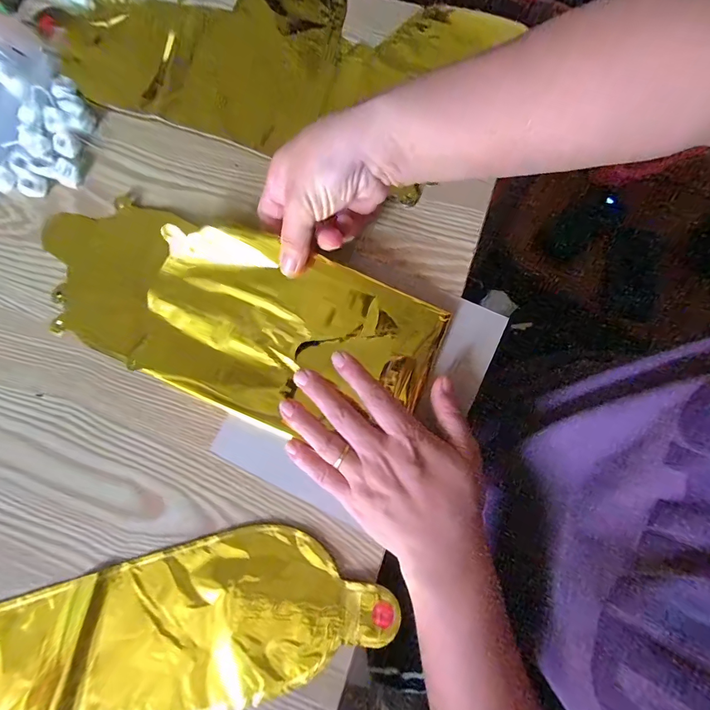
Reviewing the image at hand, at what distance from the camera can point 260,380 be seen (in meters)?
0.30

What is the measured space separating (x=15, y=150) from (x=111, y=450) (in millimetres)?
281

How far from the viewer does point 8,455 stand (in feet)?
0.99

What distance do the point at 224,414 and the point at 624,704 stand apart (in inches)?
10.56

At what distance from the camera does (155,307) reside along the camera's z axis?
0.31 meters

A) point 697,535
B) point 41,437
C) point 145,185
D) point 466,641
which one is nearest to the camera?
point 697,535

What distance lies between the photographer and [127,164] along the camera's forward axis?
35.1 centimetres

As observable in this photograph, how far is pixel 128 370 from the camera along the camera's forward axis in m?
0.31

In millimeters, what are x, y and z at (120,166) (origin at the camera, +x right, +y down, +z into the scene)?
(-210, -169, 351)

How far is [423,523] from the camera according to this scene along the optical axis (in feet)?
0.80

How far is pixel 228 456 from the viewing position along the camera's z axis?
0.29m

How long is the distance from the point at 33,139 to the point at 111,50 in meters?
0.13

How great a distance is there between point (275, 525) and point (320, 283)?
181 millimetres

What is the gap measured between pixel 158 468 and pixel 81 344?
0.397 ft

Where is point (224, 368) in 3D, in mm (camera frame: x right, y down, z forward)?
(-101, 11, 302)

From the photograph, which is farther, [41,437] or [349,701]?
[349,701]

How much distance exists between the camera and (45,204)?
34.3cm

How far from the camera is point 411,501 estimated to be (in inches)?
9.84

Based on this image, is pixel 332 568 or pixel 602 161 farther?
pixel 332 568

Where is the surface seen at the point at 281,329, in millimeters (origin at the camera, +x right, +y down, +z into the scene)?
(-56, -20, 299)

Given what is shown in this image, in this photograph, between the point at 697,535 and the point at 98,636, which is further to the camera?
the point at 98,636

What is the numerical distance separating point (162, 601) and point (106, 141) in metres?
0.39

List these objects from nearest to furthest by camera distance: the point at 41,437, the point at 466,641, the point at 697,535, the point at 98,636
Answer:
the point at 697,535, the point at 466,641, the point at 98,636, the point at 41,437
